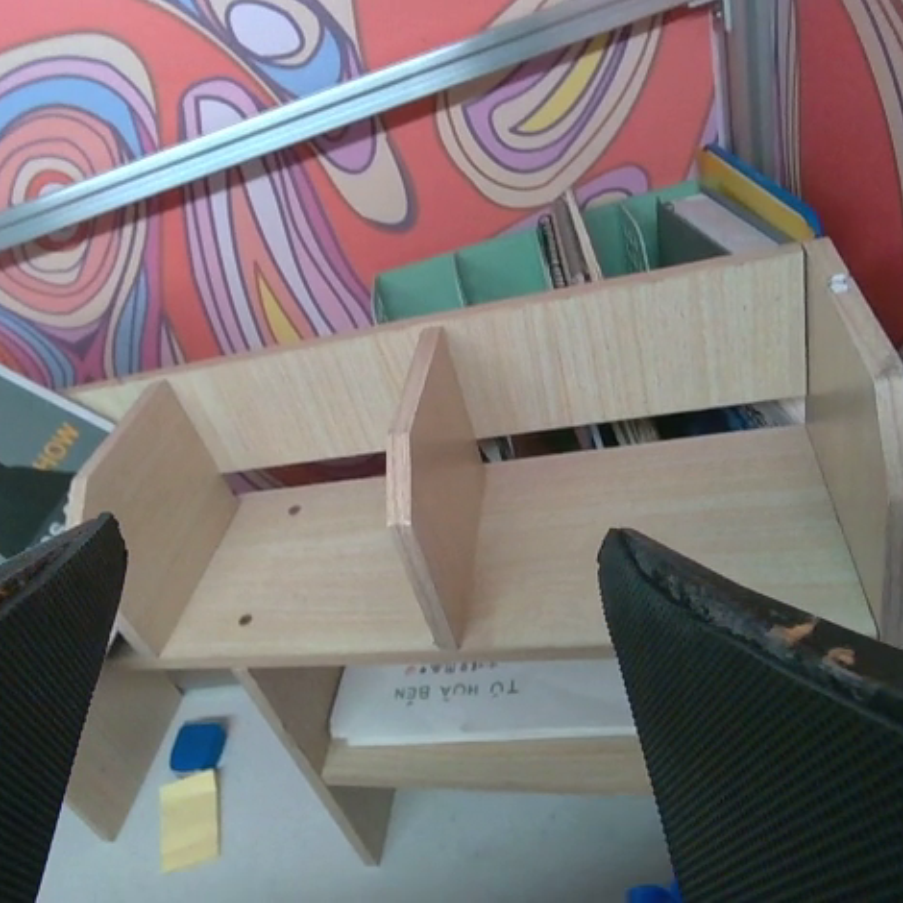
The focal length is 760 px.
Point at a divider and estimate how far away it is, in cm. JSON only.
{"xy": [437, 471], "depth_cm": 37.8}
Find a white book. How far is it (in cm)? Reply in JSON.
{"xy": [437, 702], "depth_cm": 49.6}
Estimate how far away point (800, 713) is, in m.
0.082
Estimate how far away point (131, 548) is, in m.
0.442
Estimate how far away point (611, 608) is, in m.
0.145
